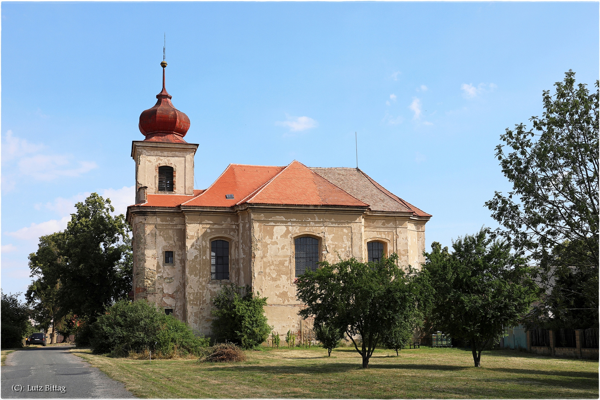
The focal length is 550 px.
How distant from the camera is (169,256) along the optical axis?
31219 millimetres

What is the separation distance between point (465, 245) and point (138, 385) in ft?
41.1

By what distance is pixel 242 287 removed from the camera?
2953 cm

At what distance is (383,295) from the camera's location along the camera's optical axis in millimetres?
18797

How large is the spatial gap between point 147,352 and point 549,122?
706 inches

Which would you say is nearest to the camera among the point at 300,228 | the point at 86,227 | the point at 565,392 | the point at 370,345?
the point at 565,392

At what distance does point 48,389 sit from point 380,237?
2238cm

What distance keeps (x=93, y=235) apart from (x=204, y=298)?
489 inches

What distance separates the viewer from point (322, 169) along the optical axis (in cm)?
3612

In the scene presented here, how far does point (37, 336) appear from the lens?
5112cm

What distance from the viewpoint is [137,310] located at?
24.6 meters

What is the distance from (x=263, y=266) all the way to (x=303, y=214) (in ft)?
11.8

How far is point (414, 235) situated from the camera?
34.0 metres

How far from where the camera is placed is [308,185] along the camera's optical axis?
3216 centimetres

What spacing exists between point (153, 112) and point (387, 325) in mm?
22436

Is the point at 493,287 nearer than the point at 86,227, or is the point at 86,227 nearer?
the point at 493,287

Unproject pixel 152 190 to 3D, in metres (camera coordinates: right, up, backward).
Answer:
(-9.05, 0.60, -33.88)

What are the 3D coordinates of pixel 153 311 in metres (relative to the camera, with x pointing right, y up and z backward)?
(-6.48, -4.95, -24.48)

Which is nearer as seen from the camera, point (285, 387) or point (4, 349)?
point (285, 387)

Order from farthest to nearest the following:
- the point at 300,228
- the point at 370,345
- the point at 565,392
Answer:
the point at 300,228 → the point at 370,345 → the point at 565,392

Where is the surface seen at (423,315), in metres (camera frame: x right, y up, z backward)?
(4.41, -4.12, -19.80)

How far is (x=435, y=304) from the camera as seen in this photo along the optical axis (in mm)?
20125

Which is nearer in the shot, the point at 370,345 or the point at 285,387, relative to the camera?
the point at 285,387
